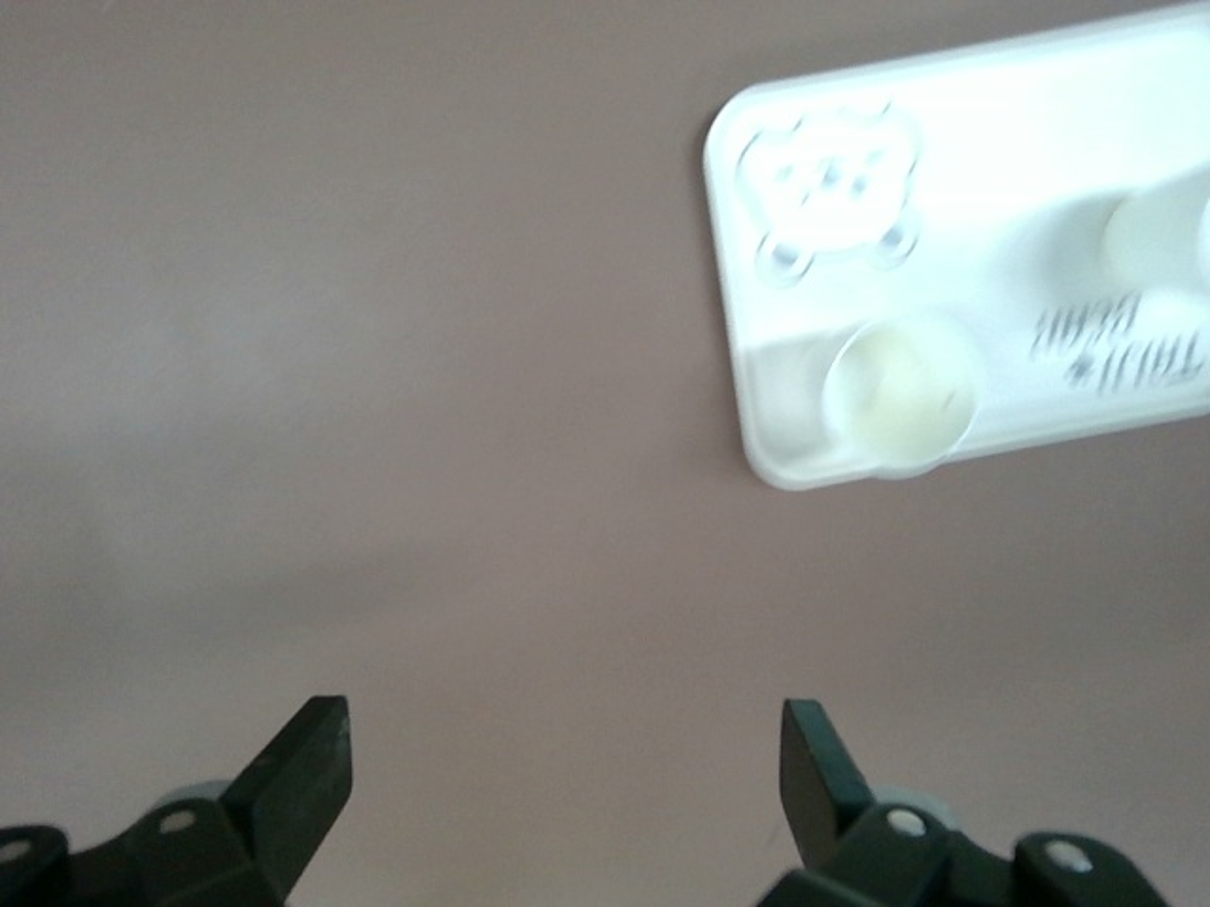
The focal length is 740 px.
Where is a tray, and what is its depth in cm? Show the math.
Position in the image: (1002, 172)
Edges: (943, 53), (1019, 446)
Size in the image = sqrt((1019 - 943)**2 + (446 - 53)**2) = 400 px
True size ~ 22.8 cm
Depth = focal length * true size / size in the image = 740 * 22.8 / 400 = 42.2 cm
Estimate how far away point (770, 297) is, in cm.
41.9
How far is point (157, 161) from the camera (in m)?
0.394
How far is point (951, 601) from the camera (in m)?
0.465
